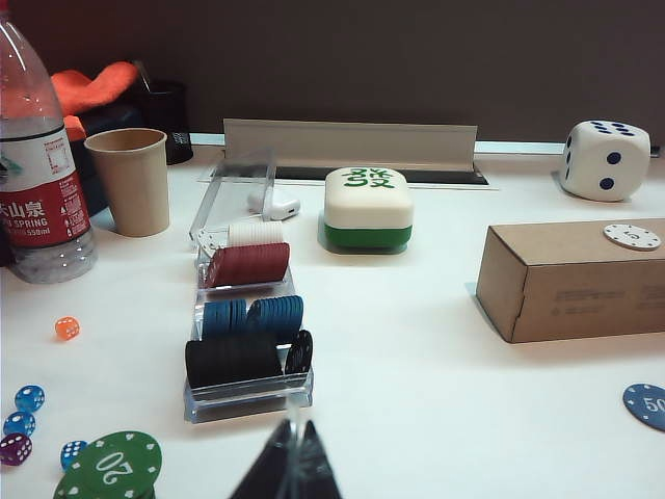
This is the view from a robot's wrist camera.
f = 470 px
How far is the point at (x=218, y=444) from where the picture was taken? Roughly is fine. 0.27 m
Locate a white chip and estimate the distance from the camera (metres). (x=632, y=238), 0.35 m
